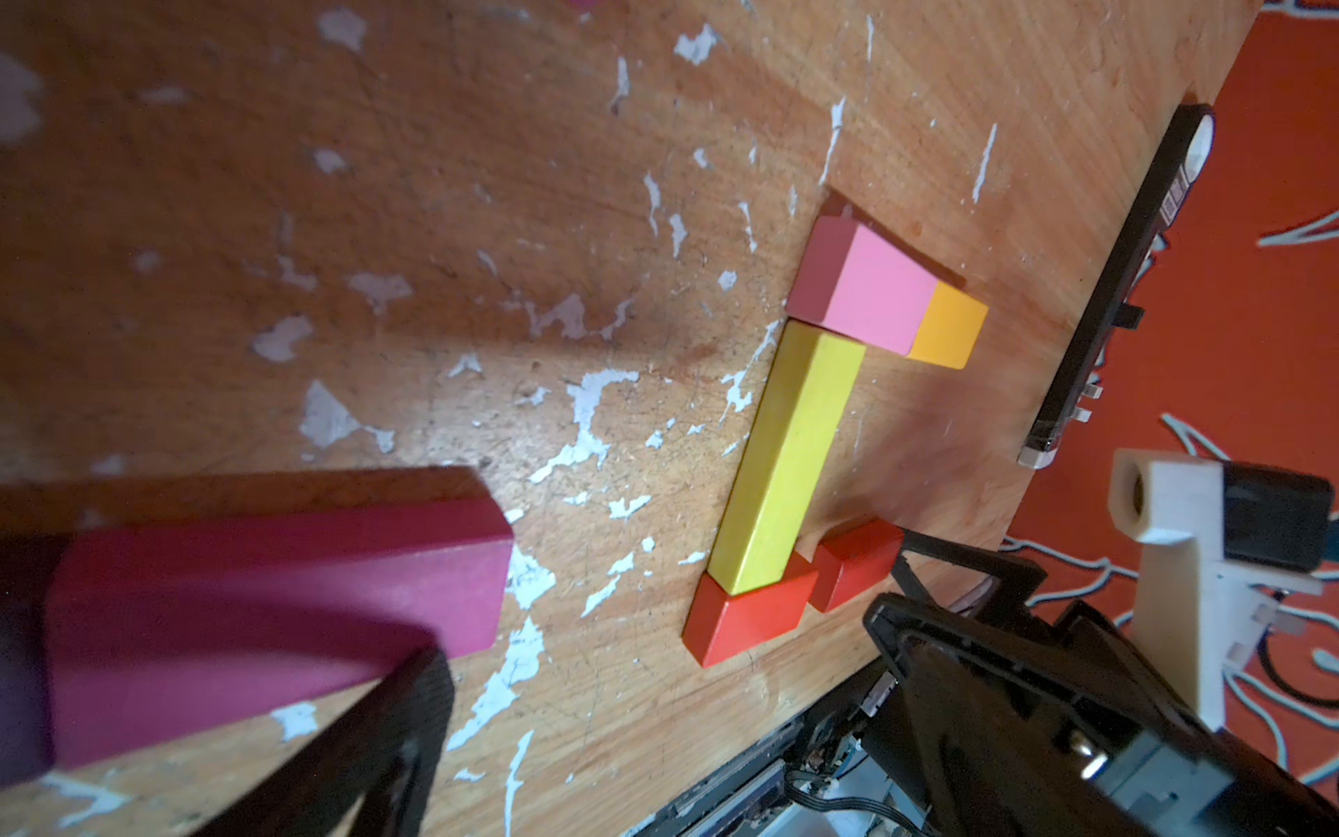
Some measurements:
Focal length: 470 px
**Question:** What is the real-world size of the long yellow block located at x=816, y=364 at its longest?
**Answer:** 8.8 centimeters

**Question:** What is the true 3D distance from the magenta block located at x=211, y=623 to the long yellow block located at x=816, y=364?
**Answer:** 14.0 centimeters

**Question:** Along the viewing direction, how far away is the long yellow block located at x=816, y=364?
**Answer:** 14.3 centimeters

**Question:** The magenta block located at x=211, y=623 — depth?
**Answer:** 6.9 centimeters

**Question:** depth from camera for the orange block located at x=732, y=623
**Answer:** 16.8 centimeters

